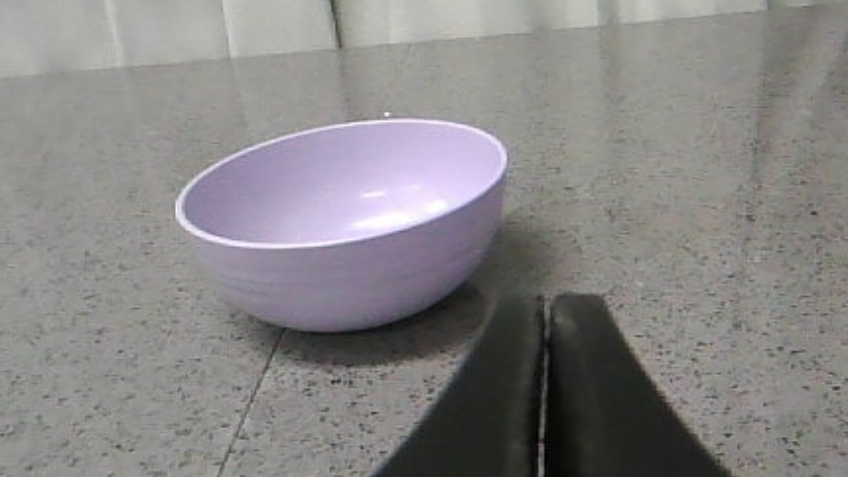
Question: How far would the fingers have to move in a straight line to touch the bowl?
A) 34.6 centimeters
B) 73.3 centimeters
C) 155.4 centimeters
Answer: A) 34.6 centimeters

